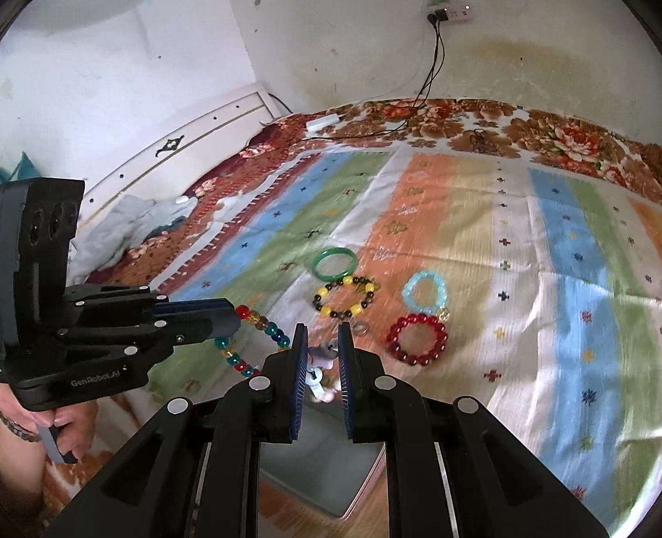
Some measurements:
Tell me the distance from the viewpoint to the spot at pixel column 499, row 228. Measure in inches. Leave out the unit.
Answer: 15.1
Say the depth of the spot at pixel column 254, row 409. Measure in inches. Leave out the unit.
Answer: 2.6
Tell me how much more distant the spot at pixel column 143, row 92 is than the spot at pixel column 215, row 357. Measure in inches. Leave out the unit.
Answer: 13.8
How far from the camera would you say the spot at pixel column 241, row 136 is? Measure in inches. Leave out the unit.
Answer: 42.4
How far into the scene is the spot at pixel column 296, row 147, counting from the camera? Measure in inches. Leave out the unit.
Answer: 34.8
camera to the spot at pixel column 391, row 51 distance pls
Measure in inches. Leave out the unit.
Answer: 30.0
